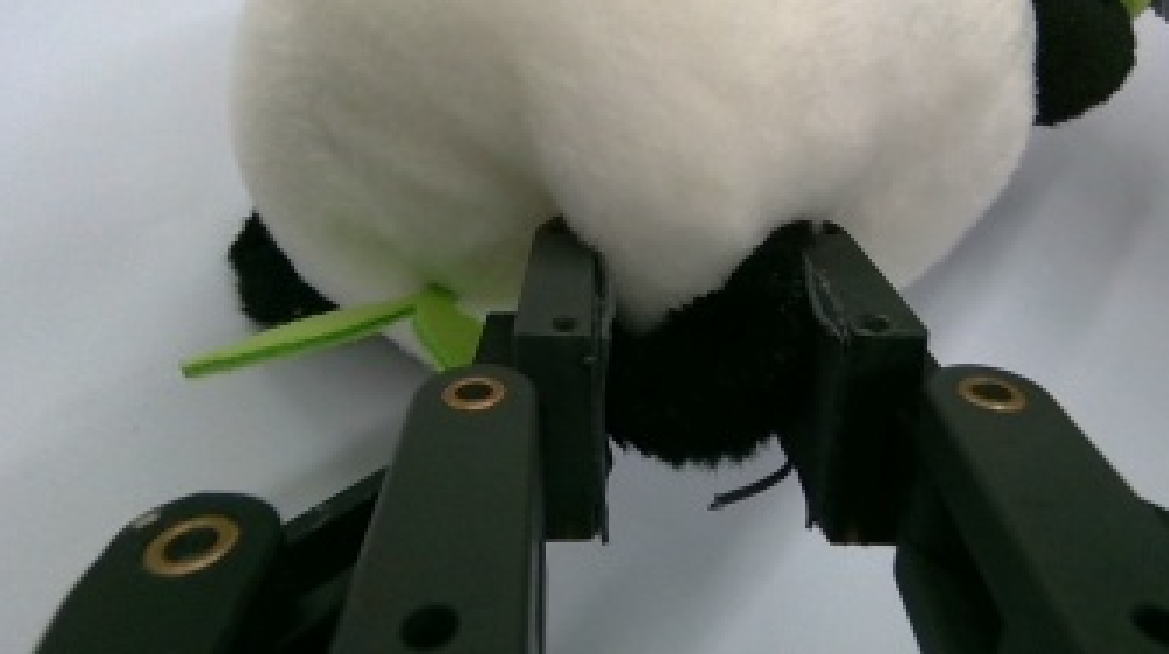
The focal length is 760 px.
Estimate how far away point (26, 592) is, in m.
0.120
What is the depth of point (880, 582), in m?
0.168
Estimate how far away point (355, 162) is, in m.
0.102
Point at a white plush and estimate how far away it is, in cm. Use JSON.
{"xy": [659, 26], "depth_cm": 9.9}
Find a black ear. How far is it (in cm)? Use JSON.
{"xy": [705, 375], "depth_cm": 9.0}
